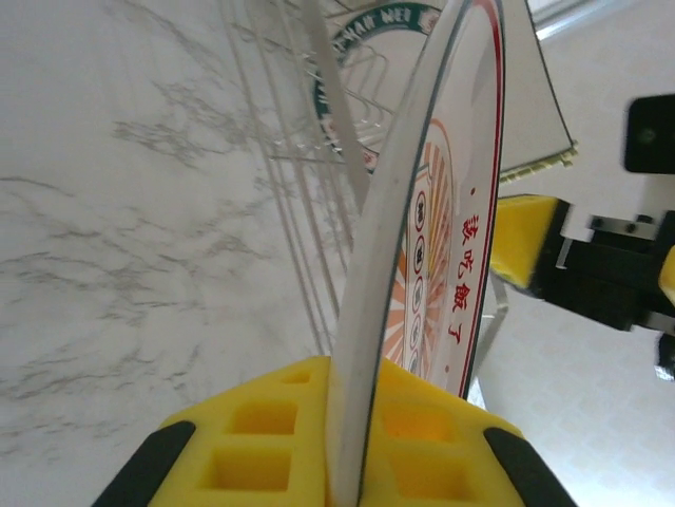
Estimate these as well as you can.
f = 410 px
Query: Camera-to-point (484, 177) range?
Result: 0.161 m
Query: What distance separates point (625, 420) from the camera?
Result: 0.658 m
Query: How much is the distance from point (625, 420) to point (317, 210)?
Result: 0.629 m
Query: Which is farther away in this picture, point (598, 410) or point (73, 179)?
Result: Point (598, 410)
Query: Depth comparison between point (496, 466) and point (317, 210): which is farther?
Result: Point (317, 210)
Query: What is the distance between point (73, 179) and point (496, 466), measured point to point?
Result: 0.234 m
